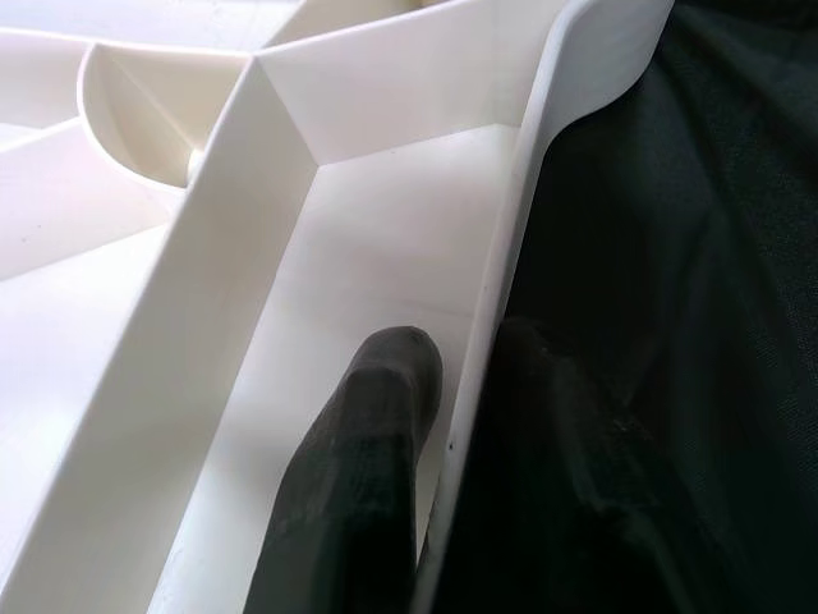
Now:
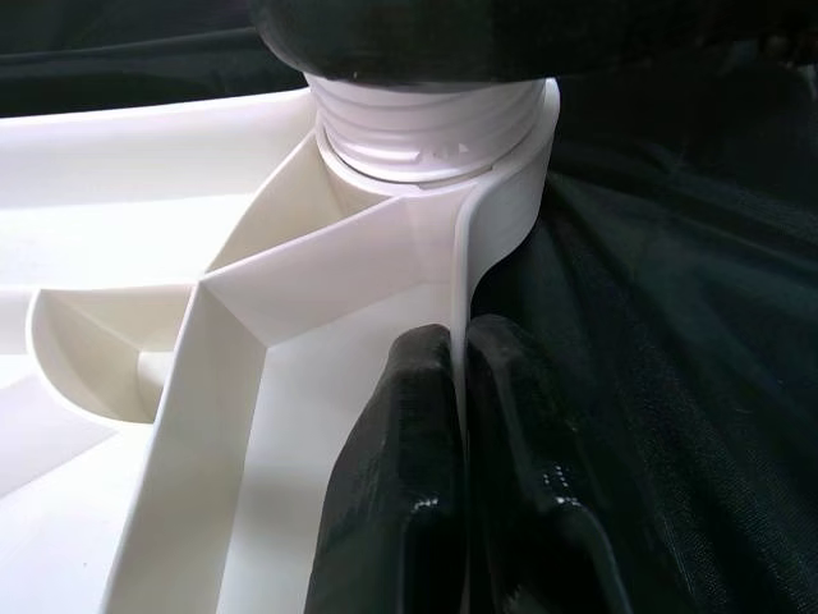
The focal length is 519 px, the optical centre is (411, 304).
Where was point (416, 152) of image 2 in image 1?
out of view
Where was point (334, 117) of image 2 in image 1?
out of view
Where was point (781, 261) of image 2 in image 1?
out of view
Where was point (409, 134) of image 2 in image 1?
out of view
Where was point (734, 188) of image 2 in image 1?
out of view
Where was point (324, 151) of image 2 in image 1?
out of view
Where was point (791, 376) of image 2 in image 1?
out of view
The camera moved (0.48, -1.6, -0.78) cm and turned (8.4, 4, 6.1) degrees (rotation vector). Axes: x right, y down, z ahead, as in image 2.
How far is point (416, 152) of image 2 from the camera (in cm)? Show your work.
Same point in image 1: out of view, so can't triangulate
Estimated depth ≈ 11.2 cm
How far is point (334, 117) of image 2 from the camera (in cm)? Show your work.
Same point in image 1: out of view, so can't triangulate
Estimated depth ≈ 11.1 cm
